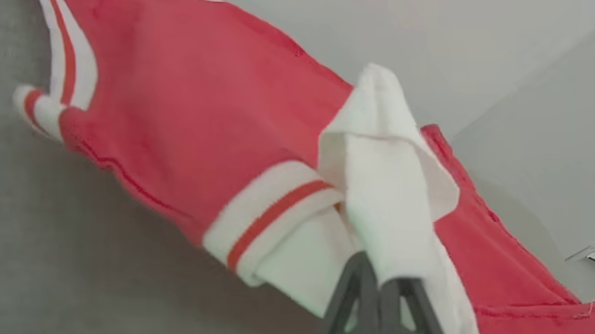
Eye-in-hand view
Operator: what is distance between the spot at (135, 227) and the spot at (27, 275)
[mm]
Robot: ~43 mm.
Operator: what is distance between the spot at (150, 236) and the spot at (32, 294)
[mm]
Robot: ~48 mm.
Operator: what is distance between the spot at (484, 292) and the spot at (81, 174)
[mm]
Robot: ~280 mm.
